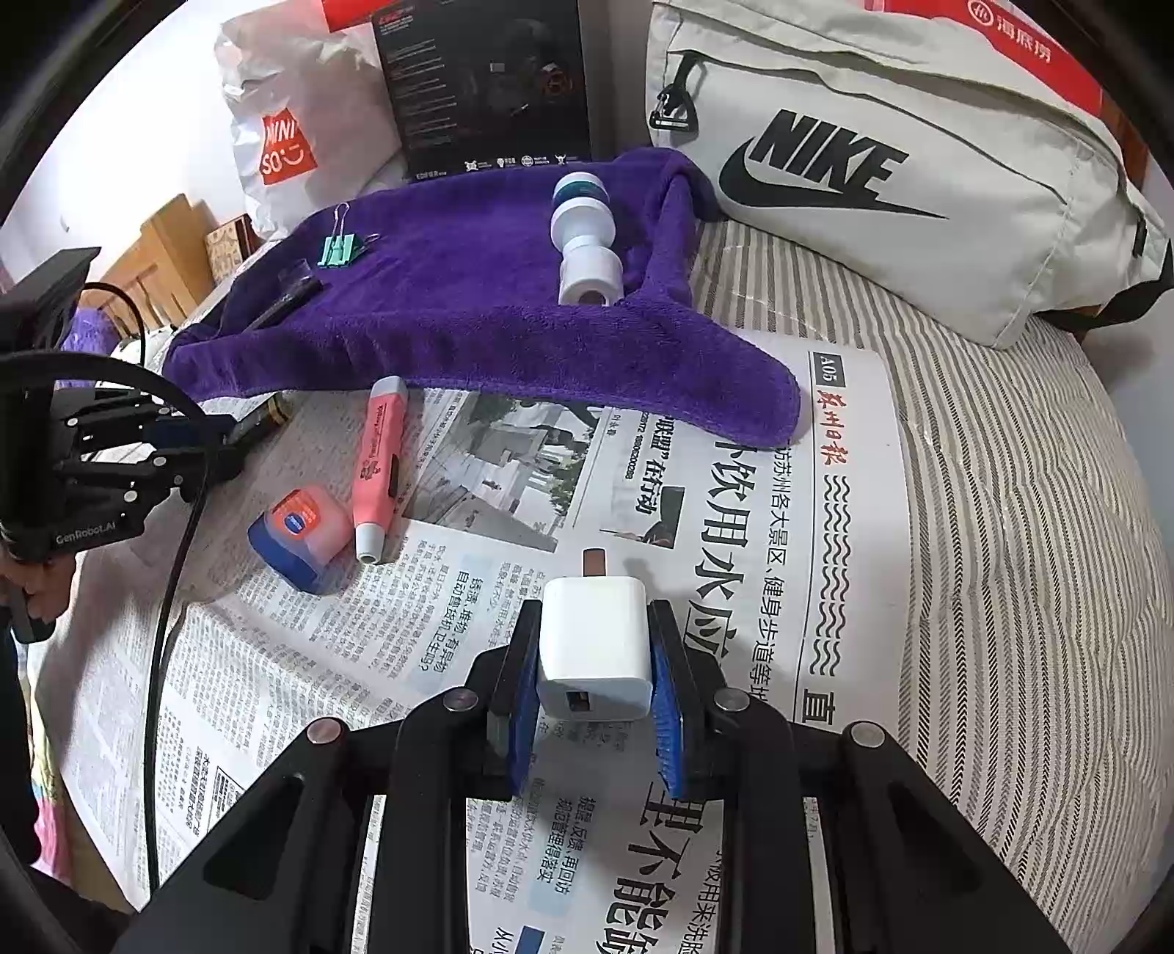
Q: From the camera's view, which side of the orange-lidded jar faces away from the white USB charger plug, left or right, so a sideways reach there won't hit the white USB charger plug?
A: left
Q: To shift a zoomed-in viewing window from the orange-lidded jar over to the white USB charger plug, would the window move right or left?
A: right
